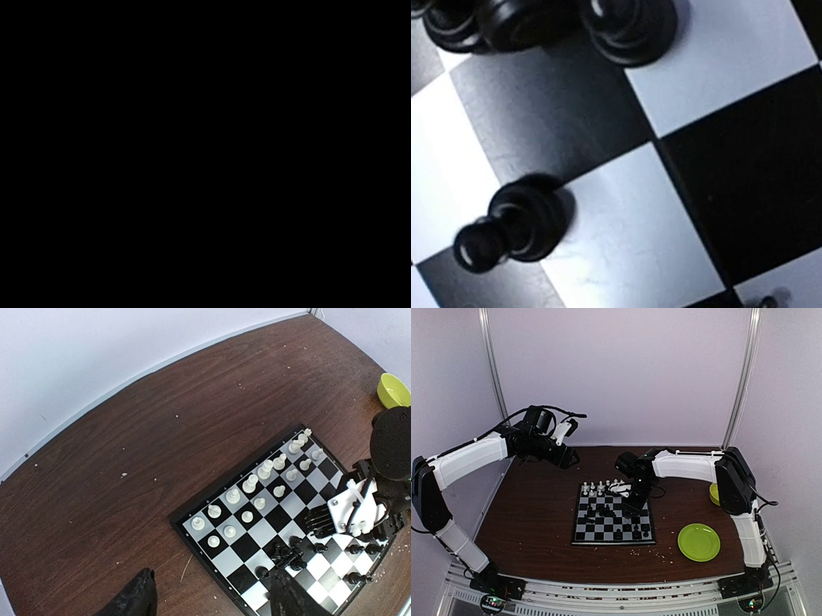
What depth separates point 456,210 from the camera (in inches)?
3.72

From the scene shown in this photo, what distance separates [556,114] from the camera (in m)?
0.086

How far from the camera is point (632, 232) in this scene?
3.38 inches

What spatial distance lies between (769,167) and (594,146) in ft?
0.105

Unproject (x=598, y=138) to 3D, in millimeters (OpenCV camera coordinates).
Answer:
(-3, -3, 85)

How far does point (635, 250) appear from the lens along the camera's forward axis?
0.086m

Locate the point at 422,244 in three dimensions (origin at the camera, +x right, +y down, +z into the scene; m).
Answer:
(-0.045, 0.020, 0.098)

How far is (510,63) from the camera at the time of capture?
87mm

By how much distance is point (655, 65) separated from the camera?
8.0 centimetres

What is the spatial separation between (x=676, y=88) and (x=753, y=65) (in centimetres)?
1.4

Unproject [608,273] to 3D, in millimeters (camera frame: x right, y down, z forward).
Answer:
(-2, 23, 88)

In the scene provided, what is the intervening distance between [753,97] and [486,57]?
51 millimetres

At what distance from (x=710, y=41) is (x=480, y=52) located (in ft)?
0.144

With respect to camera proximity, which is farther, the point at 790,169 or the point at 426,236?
the point at 426,236

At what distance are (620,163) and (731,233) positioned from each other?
0.95 inches

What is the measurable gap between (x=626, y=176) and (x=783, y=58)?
1.39 inches

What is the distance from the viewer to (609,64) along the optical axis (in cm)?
8.2

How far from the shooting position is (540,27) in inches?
2.90

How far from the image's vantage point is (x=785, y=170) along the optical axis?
7.8cm

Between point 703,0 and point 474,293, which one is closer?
point 703,0
